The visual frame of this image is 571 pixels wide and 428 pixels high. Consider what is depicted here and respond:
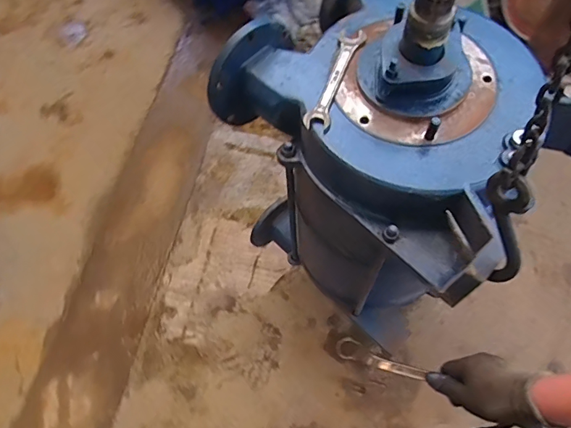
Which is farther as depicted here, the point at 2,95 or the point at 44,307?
the point at 2,95

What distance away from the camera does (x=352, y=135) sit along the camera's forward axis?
65.3 centimetres

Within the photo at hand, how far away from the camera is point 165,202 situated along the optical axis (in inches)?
66.51

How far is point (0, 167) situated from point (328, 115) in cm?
167.6

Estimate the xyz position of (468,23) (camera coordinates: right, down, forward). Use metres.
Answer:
(0.309, -0.320, 0.736)

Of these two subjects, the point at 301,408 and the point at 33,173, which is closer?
the point at 301,408

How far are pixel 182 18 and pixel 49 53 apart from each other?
65.3 cm

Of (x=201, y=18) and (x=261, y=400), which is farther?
(x=201, y=18)

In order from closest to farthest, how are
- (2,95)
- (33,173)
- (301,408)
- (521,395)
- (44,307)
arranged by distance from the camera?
(521,395), (301,408), (44,307), (33,173), (2,95)

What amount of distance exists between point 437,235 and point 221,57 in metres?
0.45

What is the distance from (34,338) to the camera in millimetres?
1487

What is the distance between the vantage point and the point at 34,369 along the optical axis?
1439 millimetres

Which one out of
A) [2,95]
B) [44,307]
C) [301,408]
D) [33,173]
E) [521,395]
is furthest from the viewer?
[2,95]

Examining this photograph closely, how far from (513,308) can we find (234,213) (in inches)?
42.62

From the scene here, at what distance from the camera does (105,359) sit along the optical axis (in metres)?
1.45

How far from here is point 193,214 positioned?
167.6 cm

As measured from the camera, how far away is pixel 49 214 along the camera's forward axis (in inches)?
65.81

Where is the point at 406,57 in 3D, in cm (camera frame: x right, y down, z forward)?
(17.7, -22.9, 63.8)

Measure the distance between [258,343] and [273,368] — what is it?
0.09 m

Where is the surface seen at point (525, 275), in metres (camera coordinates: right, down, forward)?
(0.884, 0.229, 1.583)

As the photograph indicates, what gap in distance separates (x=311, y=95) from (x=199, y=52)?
146.2 cm

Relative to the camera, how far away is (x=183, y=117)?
184.1 centimetres

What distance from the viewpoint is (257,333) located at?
1465mm
